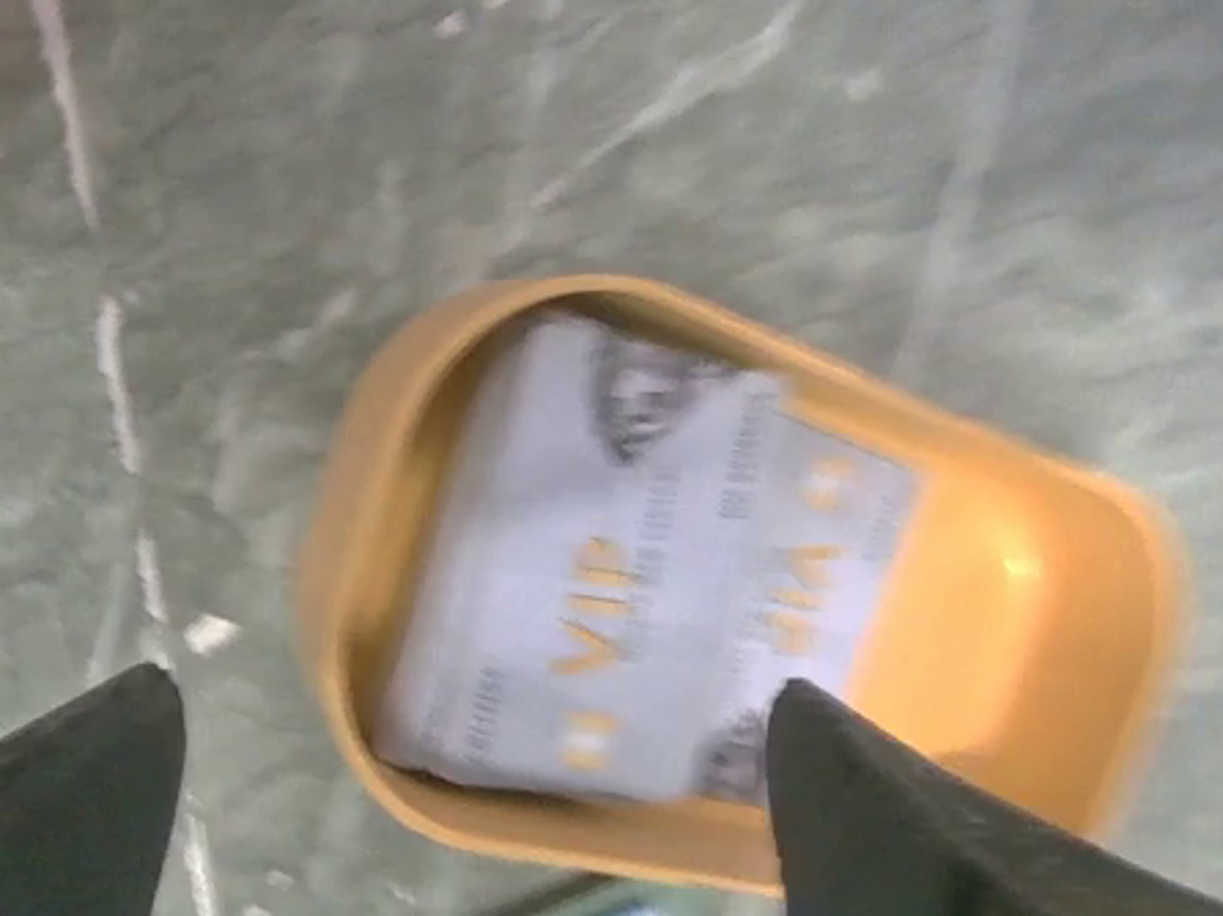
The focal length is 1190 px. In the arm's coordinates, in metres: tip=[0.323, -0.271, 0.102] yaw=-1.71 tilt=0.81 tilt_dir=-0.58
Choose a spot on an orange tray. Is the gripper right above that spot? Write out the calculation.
Orange tray: pixel (1029, 618)
Where the gripper would land: (348, 600)
Error right in the picture ≈ 0.177 m
Error up in the picture ≈ -0.022 m
Picture right, in the arm's axes = (cos(yaw), sin(yaw)) = (cos(-1.71), sin(-1.71)) = (-0.139, -0.990)
Picture up, in the arm's axes = (-sin(yaw), cos(yaw)) = (0.990, -0.139)
Move = error right * picture right + error up * picture up = 0.177 * (-0.139, -0.990) + (-0.022) * (0.990, -0.139) = (-0.046, -0.172) m
Goal = tip + move = (0.323, -0.271) + (-0.046, -0.172) = (0.277, -0.443) m
Distance to move = sqrt((-0.046)^2 + (-0.172)^2) = 0.178 m
Lined up (within 0.02 m)? 0.178 >= 0.02, so no
